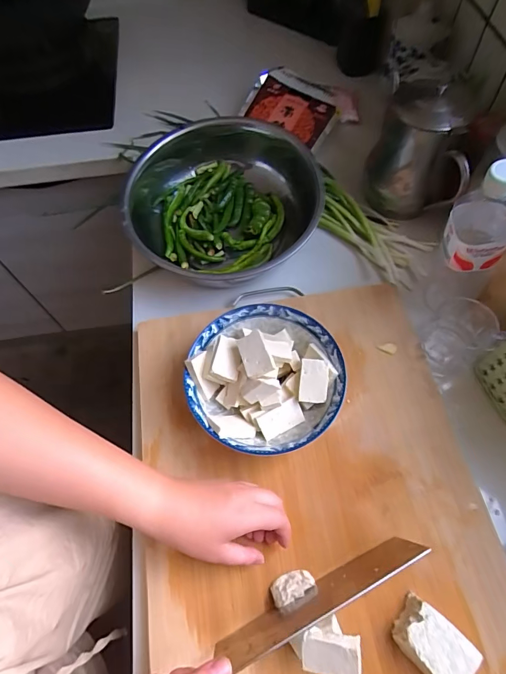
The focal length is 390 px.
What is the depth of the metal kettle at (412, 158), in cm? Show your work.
Edge pixels: (416, 80), (415, 216)
Actual span: about 19.5 cm
Span in pixels = sqrt((416 - 415)^2 + (216 - 80)^2) = 136 px
Depth = focal length * actual span / span in pixels = 390 * 19.5 / 136 = 55.9 cm
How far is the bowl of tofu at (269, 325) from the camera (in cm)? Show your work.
Edge pixels: (183, 378), (346, 378)
Actual span: about 18.9 cm
Span in pixels = 346 - 183 = 163 px
Depth = focal length * actual span / span in pixels = 390 * 18.9 / 163 = 45.2 cm
